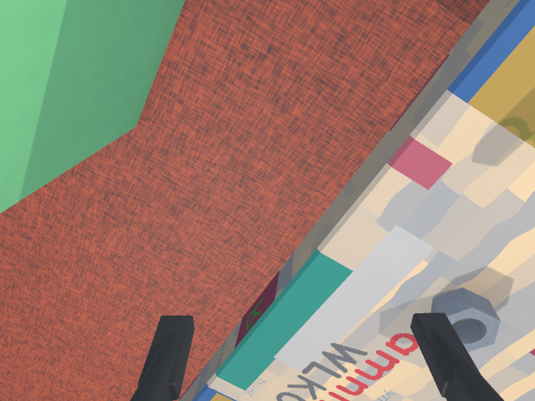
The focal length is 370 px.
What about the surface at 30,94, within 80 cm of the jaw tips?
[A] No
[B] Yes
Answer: [B]
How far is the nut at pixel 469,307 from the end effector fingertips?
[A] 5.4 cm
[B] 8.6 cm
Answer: [B]
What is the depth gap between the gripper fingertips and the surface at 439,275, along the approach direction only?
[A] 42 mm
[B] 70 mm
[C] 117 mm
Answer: [A]
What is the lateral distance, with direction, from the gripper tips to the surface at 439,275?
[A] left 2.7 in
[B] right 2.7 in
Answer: [B]
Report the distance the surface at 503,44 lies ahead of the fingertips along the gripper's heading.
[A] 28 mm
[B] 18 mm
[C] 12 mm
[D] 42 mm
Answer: [D]
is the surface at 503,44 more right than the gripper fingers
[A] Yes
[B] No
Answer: [A]
